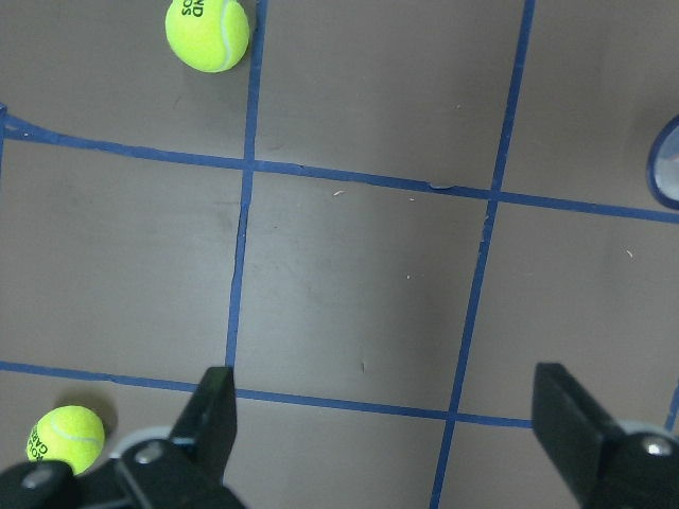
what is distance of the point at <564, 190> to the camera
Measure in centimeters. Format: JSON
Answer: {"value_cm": 48.4}
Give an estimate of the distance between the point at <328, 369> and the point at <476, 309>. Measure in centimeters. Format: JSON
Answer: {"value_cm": 16.5}
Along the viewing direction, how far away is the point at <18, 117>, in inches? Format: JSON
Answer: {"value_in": 18.0}
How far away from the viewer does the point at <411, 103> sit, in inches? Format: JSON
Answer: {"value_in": 18.3}
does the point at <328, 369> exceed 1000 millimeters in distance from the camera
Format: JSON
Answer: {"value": false}
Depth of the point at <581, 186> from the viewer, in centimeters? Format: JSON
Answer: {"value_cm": 48.4}
